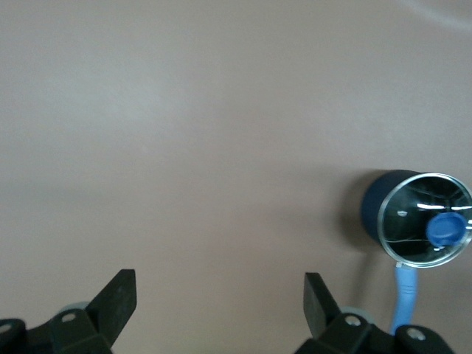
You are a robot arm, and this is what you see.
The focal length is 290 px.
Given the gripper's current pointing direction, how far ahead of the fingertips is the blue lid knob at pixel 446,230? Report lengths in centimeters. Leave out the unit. 28.7
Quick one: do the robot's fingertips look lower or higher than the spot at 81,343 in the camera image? higher
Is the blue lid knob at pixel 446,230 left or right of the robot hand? right
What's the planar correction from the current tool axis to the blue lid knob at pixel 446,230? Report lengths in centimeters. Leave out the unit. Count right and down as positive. [34.3, 4.3]
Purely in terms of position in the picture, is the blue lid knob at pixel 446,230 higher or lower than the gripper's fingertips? higher
